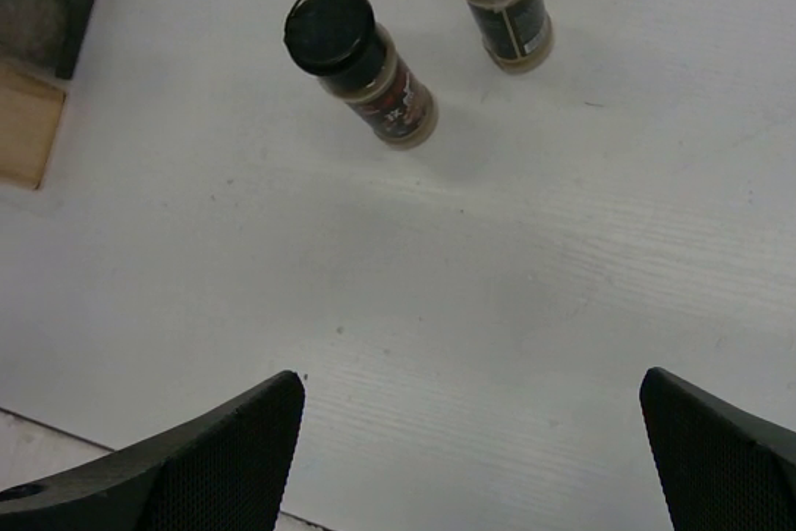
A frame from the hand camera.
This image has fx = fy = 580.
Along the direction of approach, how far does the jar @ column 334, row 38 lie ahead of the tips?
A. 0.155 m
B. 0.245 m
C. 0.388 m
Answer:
A.
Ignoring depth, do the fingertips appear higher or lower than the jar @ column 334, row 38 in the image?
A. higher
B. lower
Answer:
B.
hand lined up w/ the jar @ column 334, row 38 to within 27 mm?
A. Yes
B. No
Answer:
B.
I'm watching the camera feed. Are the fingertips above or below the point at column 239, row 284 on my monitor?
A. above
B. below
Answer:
B.
